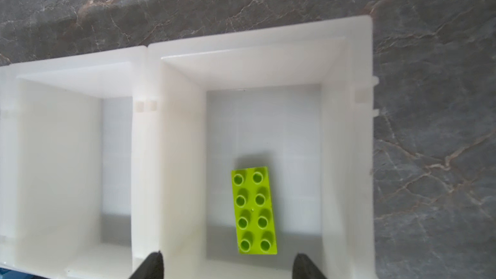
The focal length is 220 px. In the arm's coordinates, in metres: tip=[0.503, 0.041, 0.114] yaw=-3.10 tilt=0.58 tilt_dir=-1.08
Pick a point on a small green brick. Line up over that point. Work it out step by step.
Small green brick: at (253, 212)
Spot straight below the gripper: (254, 213)
Gap right in the image ≈ -0.001 m
Gap up in the image ≈ 0.000 m
Image right, in the arm's axes = (cos(yaw), sin(yaw)) = (cos(-3.10), sin(-3.10)) = (-0.999, -0.042)
Image up, in the arm's axes = (-sin(yaw), cos(yaw)) = (0.042, -0.999)
Move = gap right · image right + gap up · image up = -0.001 · (-0.999, -0.042) + 0.000 · (0.042, -0.999) = (0.001, 0.000) m
New position = tip + move = (0.503, 0.041) + (0.001, 0.000) = (0.504, 0.041) m
Length of the move = √(0.001² + 0.000²) = 0.001 m
Already lined up (within 0.02 m)? 0.001 < 0.02, so yes
